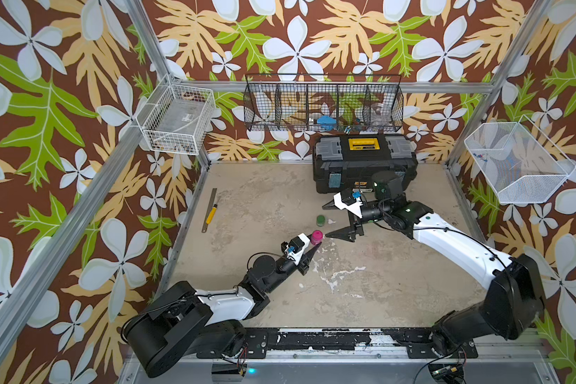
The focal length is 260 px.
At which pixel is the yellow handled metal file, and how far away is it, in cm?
(213, 208), 105.6 cm
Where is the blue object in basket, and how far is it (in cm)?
(328, 123), 95.9 cm
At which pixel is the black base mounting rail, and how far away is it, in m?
(418, 343), 0.757 m
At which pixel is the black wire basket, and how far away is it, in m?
(309, 103), 0.991 m
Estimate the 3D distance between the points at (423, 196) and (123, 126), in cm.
110.7
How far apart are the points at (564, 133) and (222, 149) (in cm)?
123.4
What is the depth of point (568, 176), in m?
0.668
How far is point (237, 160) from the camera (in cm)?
127.6
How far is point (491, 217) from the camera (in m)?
0.992
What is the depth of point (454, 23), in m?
0.802
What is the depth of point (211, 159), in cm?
126.4
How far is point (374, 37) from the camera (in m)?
0.834
